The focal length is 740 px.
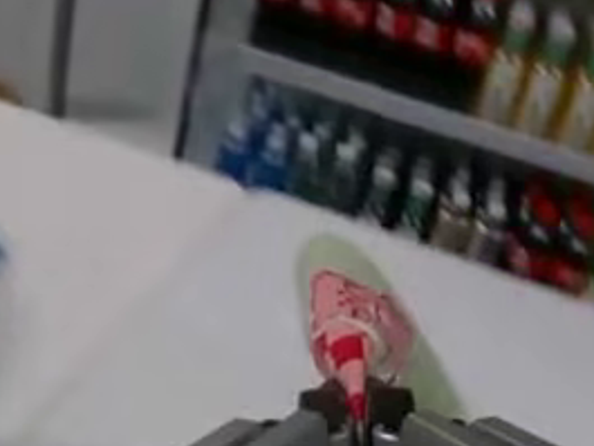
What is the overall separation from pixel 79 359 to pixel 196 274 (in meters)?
0.12

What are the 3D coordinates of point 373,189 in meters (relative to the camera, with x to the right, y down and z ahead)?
(0.143, -0.063, 1.384)

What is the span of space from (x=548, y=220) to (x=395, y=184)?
28.4 cm

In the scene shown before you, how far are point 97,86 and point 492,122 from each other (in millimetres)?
1260

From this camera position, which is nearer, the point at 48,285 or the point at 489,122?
the point at 48,285

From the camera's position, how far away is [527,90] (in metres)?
1.26

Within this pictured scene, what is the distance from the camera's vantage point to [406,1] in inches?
49.65

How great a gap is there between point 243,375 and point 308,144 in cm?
97.4

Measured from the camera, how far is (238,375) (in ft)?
1.45

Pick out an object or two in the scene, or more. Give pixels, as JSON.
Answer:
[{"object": "shirt", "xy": [350, 323]}]

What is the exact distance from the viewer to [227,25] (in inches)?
52.54

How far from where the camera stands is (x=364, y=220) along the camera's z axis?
141.2 cm

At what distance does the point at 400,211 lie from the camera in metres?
1.41

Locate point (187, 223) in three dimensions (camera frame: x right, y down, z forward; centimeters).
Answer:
(-8.5, 0.0, 58.1)

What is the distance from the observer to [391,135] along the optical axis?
1.56 m

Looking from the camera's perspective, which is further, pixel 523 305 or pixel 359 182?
pixel 359 182

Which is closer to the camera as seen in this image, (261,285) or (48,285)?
(48,285)

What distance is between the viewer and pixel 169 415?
1.315 feet
